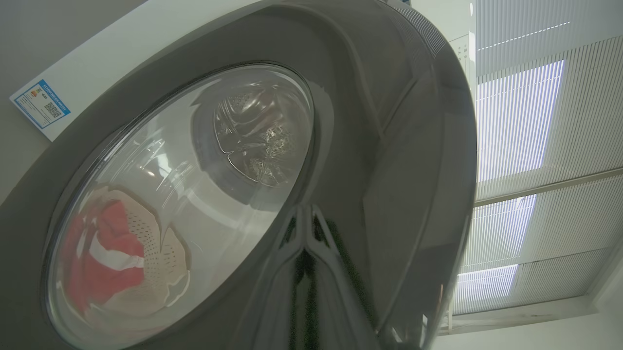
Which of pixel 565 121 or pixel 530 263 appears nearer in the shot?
pixel 565 121

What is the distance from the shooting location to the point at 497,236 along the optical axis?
1.543m

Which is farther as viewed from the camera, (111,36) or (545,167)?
(545,167)

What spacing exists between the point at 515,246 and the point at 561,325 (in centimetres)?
80.0

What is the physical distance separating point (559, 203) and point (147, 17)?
6.786ft

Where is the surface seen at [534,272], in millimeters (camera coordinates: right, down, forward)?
(1638, 770, 1652)

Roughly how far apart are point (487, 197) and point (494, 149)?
33.4 cm

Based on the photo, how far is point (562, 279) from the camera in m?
1.651

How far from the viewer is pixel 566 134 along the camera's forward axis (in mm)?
1176

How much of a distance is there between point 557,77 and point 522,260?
1272mm

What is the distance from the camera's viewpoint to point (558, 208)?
1.374m

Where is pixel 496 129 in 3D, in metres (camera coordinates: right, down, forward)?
(1.007, -0.211, 1.257)

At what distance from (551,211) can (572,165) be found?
1.048 feet

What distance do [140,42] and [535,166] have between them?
1835 millimetres

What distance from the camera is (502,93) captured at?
1160 millimetres

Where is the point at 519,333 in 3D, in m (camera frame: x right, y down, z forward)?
(1.566, 1.250, 1.669)

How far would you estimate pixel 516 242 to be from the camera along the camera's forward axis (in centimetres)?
154.4

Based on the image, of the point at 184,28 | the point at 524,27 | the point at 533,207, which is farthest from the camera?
the point at 533,207

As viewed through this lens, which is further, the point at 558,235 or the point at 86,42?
the point at 558,235

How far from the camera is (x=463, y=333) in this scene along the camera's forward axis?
1.802 meters

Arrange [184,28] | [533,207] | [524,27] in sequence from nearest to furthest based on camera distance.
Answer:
[184,28] → [524,27] → [533,207]

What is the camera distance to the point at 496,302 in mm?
1863

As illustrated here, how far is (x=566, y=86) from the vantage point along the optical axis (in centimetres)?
106.4
